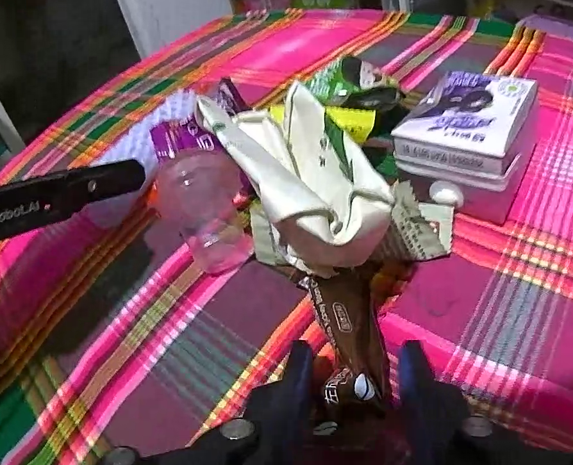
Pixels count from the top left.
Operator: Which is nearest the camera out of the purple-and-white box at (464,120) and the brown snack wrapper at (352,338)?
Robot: Of the purple-and-white box at (464,120) and the brown snack wrapper at (352,338), the lower depth value goes to the brown snack wrapper.
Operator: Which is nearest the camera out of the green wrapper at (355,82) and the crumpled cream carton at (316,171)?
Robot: Of the green wrapper at (355,82) and the crumpled cream carton at (316,171), the lower depth value goes to the crumpled cream carton.
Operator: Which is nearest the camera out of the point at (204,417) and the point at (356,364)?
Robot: Of the point at (204,417) and the point at (356,364), the lower depth value goes to the point at (356,364).
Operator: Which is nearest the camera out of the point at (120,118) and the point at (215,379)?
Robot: Of the point at (120,118) and the point at (215,379), the lower depth value goes to the point at (215,379).
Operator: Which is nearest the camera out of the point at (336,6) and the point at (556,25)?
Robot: Of the point at (336,6) and the point at (556,25), the lower depth value goes to the point at (556,25).
